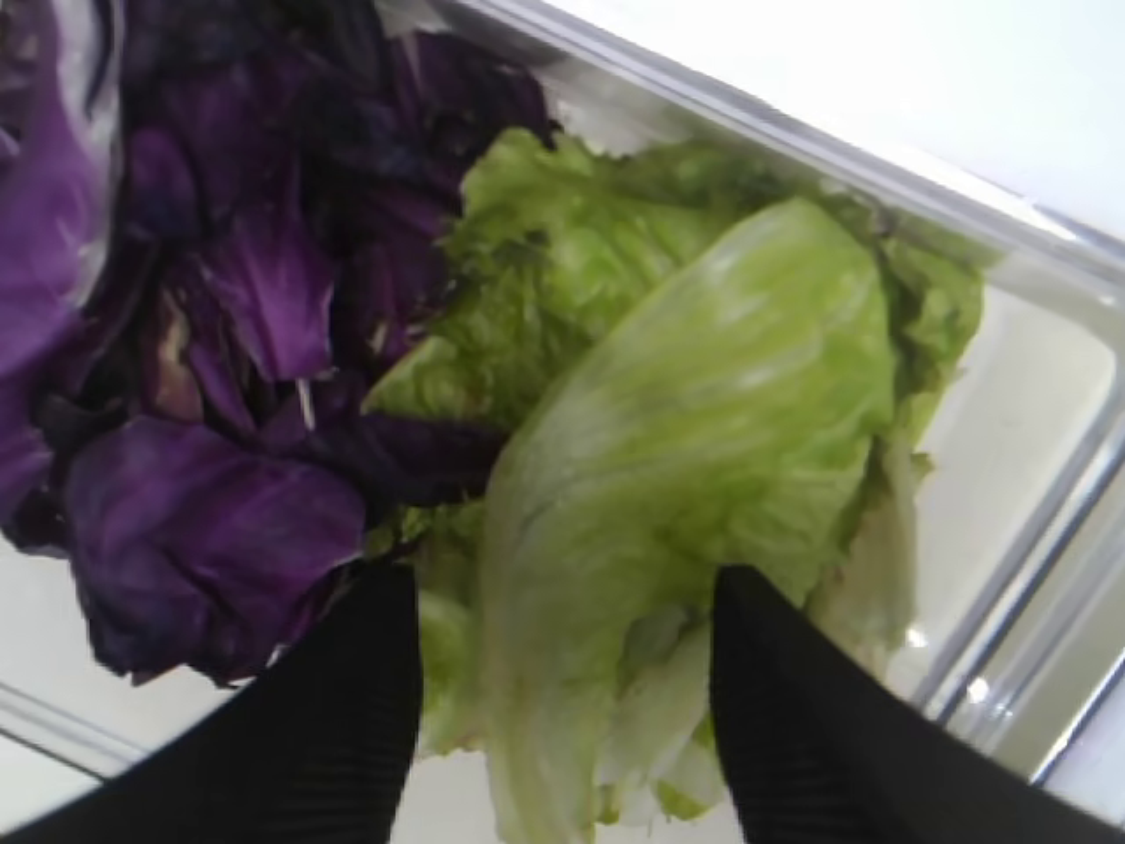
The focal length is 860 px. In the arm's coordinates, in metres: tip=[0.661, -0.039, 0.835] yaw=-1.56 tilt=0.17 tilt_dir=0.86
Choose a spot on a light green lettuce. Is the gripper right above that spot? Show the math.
Light green lettuce: at (704, 458)
Where the gripper would land: (575, 591)
Offset right in the image ≈ 0.018 m
Offset up in the image ≈ 0.023 m
Image right, in the arm's axes = (cos(yaw), sin(yaw)) = (cos(-1.56), sin(-1.56)) = (0.011, -1.000)
Image up, in the arm's axes = (-sin(yaw), cos(yaw)) = (1.000, 0.011)
Move = offset right × image right + offset up × image up = 0.018 × (0.011, -1.000) + 0.023 × (1.000, 0.011) = (0.023, -0.018) m
Target = tip + move = (0.661, -0.039) + (0.023, -0.018) = (0.684, -0.057) m
Distance to move = √(0.023² + (-0.018)²) = 0.029 m
Lined up (within 0.02 m)? 0.029 ≥ 0.02, so no
